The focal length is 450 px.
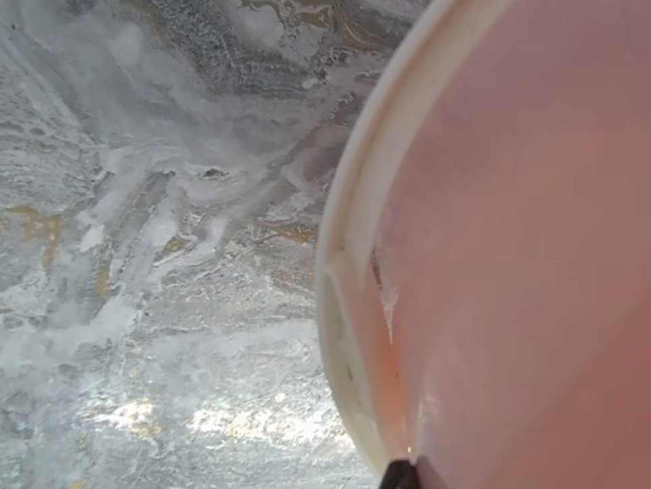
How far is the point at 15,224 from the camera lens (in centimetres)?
20.3

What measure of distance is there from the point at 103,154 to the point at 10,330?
70 millimetres

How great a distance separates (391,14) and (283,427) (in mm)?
185

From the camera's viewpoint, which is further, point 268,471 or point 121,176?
point 268,471

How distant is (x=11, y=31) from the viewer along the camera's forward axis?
0.196m

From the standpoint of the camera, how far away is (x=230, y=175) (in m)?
0.209

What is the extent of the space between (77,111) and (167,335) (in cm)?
8.8

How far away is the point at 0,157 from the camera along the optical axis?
7.88 inches

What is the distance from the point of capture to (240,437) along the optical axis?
0.222 metres

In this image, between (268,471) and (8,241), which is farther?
(268,471)

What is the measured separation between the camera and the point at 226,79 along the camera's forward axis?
0.671ft

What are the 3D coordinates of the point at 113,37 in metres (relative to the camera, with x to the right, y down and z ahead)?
(-0.078, -0.075, 0.199)

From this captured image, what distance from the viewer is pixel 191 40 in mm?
201

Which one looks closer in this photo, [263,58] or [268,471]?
[263,58]

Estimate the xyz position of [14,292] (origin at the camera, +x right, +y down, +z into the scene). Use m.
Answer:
(-0.111, 0.016, 0.206)

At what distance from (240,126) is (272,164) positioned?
19 millimetres

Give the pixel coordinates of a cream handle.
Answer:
[366, 166]

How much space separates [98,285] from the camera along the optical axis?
209 millimetres
